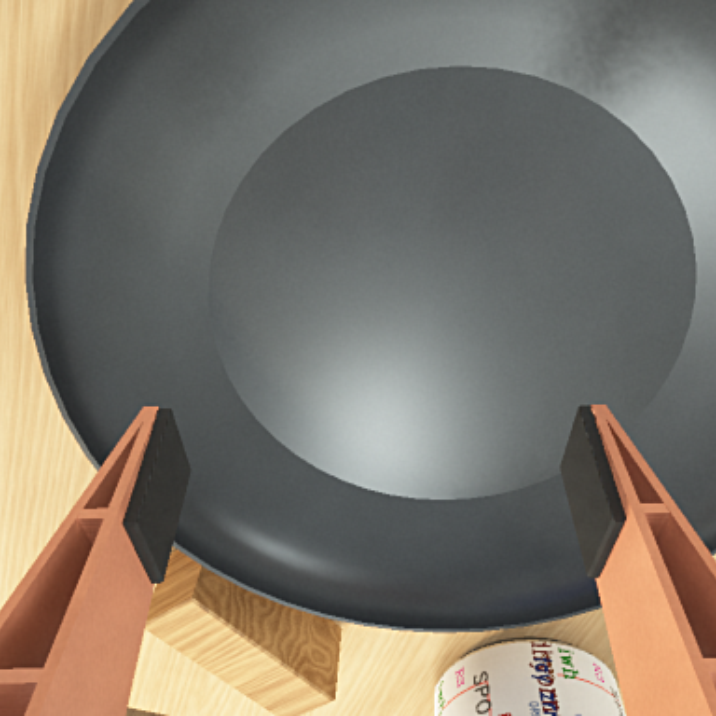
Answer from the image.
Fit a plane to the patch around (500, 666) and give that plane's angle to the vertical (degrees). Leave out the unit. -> 0
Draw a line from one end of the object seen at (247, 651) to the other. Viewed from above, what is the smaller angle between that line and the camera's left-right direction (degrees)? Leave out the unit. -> 51
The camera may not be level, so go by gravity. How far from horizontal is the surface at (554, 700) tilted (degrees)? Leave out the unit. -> 90
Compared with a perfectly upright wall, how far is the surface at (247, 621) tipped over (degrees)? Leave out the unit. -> 1
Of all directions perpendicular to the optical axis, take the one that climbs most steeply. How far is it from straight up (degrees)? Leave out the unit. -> 58
